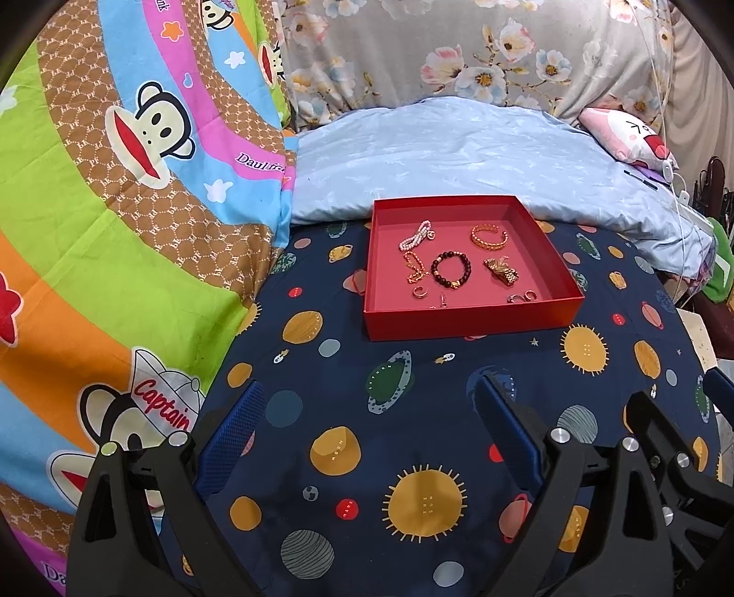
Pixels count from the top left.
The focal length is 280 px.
At what distance from the camera does point (508,202) appear (centimetres)?
~40.9cm
Could you figure out which of point (241,507) and point (566,118) is farther away?
point (566,118)
Of point (418,359) and point (254,289), which has the smaller depth?
point (418,359)
From where this photo was taken, how far away is point (420,515) (centimetres)?
~17.5cm
In this picture, how far from the camera is point (329,331) (centimetres)?
~32.3cm
